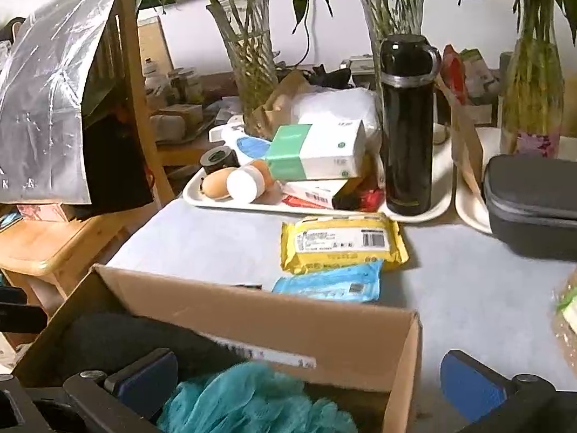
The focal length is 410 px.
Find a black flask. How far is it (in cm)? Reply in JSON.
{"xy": [411, 63], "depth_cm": 40.9}
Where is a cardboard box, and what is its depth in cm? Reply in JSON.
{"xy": [357, 356], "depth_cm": 25.7}
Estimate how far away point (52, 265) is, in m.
0.658
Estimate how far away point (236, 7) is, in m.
0.568
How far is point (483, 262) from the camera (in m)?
0.464
